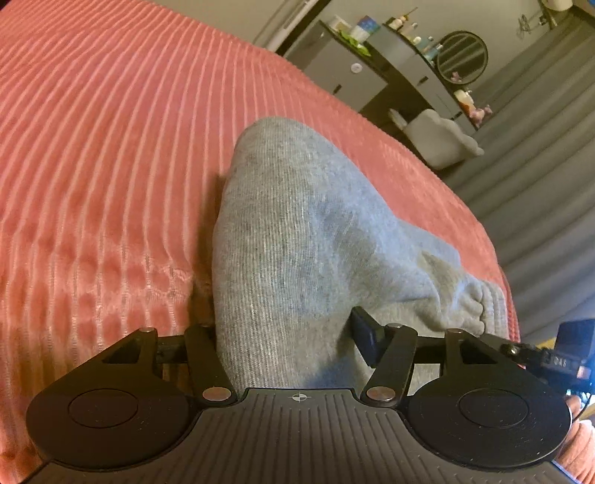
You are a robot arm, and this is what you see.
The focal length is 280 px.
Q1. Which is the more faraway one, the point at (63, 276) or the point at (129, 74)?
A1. The point at (129, 74)

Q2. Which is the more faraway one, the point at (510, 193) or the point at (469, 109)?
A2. The point at (469, 109)

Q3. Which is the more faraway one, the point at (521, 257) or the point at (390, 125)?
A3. The point at (390, 125)

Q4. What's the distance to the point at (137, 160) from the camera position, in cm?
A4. 12.8 centimetres

